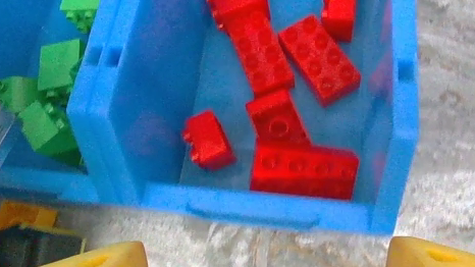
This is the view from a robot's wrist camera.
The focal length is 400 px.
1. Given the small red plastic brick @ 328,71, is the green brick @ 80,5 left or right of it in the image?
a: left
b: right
a
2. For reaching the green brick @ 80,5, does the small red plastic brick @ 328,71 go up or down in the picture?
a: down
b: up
b
